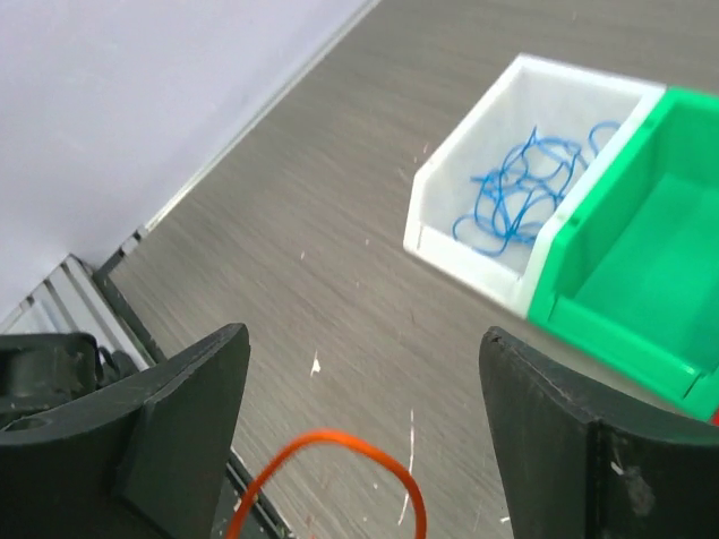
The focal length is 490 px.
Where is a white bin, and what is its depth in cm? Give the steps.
Location: (550, 96)
Edge pixels: (451, 275), (580, 67)
Size in the image = sqrt((580 - 451)^2 + (275 - 67)^2) = 245 px
Physical size: about 18.7 cm
Distance from the camera = focal length * physical size / size in the image = 490 * 18.7 / 245 = 37.4 cm
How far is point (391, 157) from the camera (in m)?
0.512
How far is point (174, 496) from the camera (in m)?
0.095
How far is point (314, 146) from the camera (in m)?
0.567
